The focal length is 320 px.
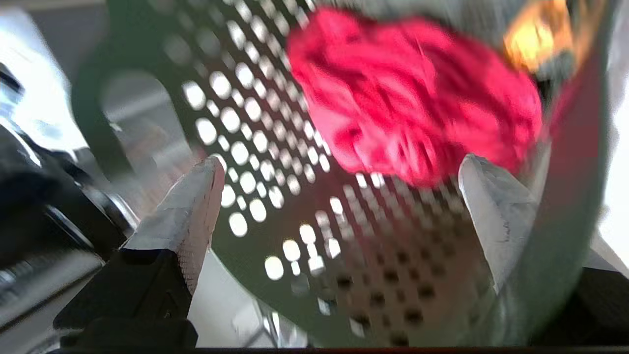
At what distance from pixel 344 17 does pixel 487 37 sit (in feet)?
0.416

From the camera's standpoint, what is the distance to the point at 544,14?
0.241m

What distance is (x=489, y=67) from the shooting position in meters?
0.270

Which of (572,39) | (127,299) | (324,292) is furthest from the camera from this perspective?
(324,292)

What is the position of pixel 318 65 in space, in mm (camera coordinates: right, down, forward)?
(2, -107, 299)

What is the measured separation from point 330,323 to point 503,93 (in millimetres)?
273

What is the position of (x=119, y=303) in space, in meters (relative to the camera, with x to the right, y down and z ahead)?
(-0.039, 0.024, 0.061)

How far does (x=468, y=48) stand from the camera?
0.266 metres

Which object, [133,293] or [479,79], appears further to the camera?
[479,79]

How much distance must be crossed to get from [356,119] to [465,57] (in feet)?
0.345

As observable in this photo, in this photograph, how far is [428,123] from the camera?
0.934 ft

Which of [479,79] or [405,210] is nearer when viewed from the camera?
[479,79]

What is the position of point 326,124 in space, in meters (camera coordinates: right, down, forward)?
(0.010, -0.053, 0.308)

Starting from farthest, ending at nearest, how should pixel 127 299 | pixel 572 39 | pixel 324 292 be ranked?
pixel 324 292 → pixel 572 39 → pixel 127 299

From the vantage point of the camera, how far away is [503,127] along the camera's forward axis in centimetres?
29.8

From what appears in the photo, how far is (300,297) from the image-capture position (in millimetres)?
338

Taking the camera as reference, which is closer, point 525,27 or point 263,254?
point 525,27

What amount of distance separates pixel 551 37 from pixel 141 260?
31.5 centimetres

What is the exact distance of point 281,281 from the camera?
34.7 centimetres

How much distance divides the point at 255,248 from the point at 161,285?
299 mm

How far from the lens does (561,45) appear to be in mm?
250

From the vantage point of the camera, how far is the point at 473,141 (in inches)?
11.90

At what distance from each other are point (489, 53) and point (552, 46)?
4.5 centimetres
